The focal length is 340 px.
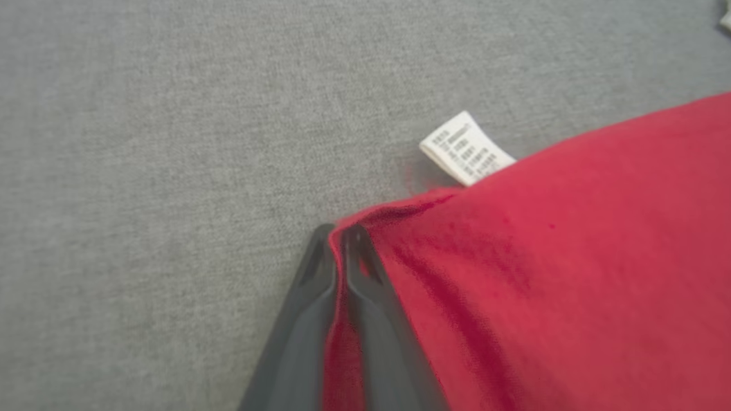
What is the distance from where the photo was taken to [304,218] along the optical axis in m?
0.10

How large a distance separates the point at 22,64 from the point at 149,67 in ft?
0.14

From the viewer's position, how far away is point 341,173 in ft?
0.35

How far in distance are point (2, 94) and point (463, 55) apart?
6.43 inches

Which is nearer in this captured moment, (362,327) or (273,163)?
(362,327)

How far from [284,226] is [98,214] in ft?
0.17

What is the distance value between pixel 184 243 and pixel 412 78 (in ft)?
0.32

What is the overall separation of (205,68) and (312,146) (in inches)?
1.89

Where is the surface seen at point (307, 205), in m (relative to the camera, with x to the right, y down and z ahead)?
(-0.017, 0.000, 0.102)

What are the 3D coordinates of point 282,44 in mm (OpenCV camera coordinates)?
(-31, -60, 125)

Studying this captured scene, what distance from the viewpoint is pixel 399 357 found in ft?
0.21

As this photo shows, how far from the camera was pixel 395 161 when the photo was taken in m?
0.11

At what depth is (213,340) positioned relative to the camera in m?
0.08

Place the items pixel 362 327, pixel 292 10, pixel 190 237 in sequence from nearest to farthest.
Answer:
pixel 362 327
pixel 190 237
pixel 292 10

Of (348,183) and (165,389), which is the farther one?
(348,183)

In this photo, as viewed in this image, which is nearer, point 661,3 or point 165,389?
point 165,389

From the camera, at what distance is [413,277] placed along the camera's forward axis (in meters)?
0.10

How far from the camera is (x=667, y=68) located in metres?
0.16

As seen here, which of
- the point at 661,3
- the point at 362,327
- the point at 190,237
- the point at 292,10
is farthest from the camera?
the point at 661,3

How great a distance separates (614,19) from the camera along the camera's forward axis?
0.17 meters

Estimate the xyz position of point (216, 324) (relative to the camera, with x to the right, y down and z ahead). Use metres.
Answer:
(-0.039, 0.031, 0.085)

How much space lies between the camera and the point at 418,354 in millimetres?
65

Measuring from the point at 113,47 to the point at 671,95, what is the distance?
0.23 metres
